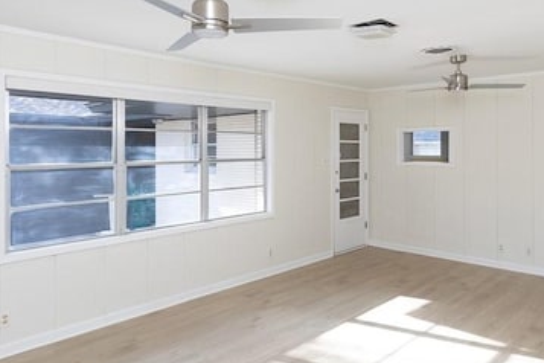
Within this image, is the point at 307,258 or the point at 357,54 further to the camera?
the point at 307,258

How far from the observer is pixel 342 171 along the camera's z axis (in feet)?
22.2

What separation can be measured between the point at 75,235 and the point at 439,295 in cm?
360

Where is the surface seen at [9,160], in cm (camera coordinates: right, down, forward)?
(-199, -16, 354)

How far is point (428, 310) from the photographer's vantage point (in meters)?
4.54

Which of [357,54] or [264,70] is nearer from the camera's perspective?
[357,54]

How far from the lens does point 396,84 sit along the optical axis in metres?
6.49

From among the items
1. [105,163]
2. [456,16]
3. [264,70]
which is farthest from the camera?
[264,70]

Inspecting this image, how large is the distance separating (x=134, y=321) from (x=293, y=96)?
125 inches

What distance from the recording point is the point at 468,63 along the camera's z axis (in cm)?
500

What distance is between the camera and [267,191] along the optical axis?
564 cm

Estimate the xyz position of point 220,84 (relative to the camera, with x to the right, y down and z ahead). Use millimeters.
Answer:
(-558, -1051, 4973)

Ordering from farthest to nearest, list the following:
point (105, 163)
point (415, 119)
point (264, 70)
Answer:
1. point (415, 119)
2. point (264, 70)
3. point (105, 163)

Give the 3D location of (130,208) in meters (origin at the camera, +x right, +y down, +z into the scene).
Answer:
(-1.30, 0.23, 4.32)

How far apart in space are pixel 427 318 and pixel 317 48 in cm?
261

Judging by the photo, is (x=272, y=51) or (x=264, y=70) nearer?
(x=272, y=51)

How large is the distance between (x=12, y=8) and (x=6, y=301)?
6.92 ft

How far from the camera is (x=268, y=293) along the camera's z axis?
5023 millimetres

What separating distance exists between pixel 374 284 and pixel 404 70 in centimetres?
245

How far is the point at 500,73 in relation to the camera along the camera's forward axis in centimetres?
565

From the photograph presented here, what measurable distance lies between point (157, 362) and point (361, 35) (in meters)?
2.82

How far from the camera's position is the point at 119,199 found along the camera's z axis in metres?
4.18

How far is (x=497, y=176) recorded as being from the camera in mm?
5958
